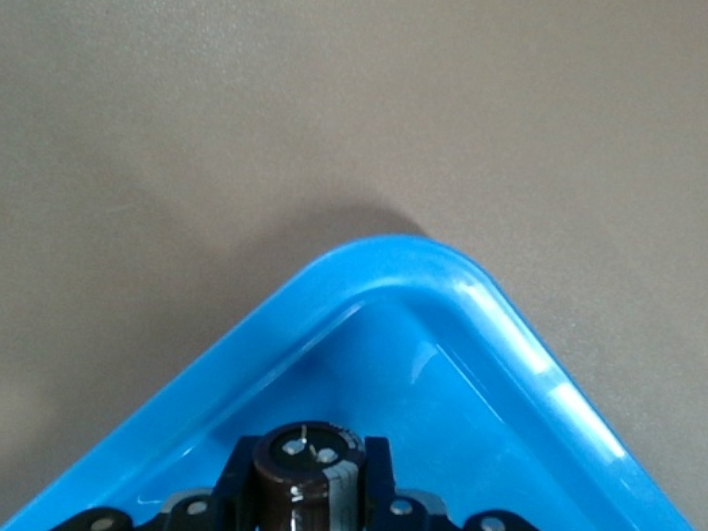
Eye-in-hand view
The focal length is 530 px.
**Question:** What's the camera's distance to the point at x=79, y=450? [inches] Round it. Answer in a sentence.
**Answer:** Relative to the camera, the point at x=79, y=450 sits at a depth of 7 in.

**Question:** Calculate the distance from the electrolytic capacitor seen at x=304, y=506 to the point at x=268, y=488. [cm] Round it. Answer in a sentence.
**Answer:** The segment joining the electrolytic capacitor seen at x=304, y=506 and the point at x=268, y=488 has a length of 1 cm.

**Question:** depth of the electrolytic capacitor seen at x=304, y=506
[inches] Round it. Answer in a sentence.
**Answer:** The electrolytic capacitor seen at x=304, y=506 appears at a camera distance of 5 in.

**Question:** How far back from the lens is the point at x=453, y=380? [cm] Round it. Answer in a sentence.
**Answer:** The range from the camera to the point at x=453, y=380 is 17 cm.

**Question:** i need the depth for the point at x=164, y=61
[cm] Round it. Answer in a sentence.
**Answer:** The distance from the camera to the point at x=164, y=61 is 16 cm.

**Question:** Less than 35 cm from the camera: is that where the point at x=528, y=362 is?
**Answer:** Yes

